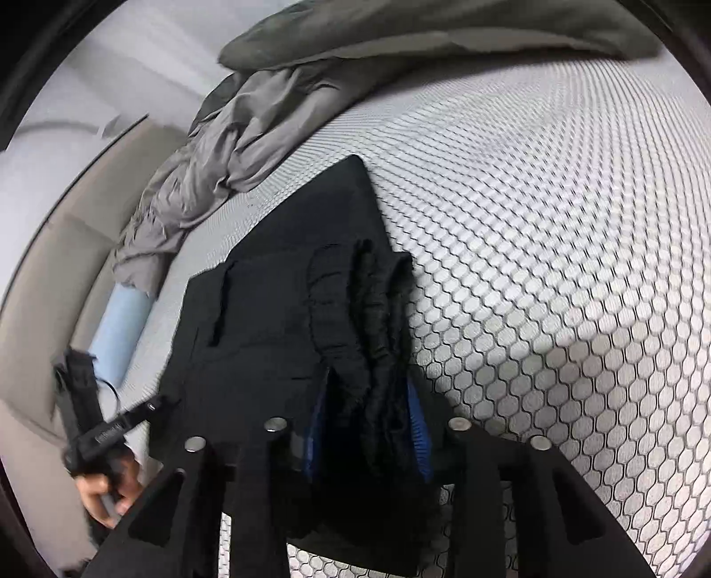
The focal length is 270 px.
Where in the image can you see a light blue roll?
(118,329)

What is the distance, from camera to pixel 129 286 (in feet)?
2.080

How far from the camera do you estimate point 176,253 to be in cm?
68.6

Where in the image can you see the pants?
[266, 311]

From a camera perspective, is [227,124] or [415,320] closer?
[415,320]

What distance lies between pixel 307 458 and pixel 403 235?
0.152 metres

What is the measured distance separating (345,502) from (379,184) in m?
0.233

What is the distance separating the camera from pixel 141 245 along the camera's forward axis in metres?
0.646

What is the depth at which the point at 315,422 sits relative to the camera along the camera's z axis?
8.1 centimetres

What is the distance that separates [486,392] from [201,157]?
673 millimetres

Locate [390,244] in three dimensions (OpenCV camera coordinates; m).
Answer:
(0.020, -0.038, 0.182)

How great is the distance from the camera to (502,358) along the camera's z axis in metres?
0.109

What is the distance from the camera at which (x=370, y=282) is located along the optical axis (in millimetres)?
156

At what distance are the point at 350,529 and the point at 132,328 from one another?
0.857 m

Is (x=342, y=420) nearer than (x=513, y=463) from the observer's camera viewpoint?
No

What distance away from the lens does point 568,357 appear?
0.090 m

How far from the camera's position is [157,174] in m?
0.704

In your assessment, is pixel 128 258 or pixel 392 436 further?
pixel 128 258

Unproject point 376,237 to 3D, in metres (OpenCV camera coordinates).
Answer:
(0.010, -0.043, 0.181)
